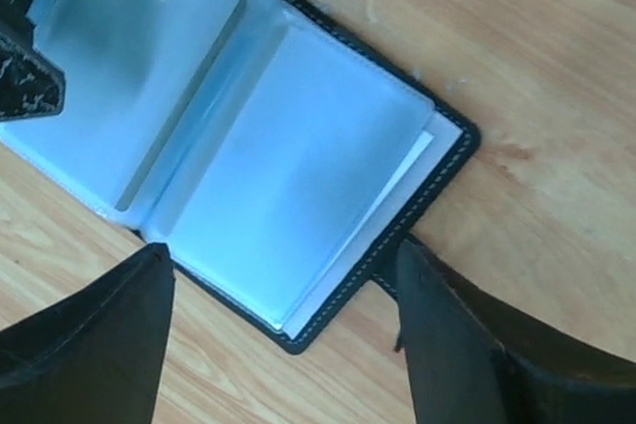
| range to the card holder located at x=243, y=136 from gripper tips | 2.2 in |
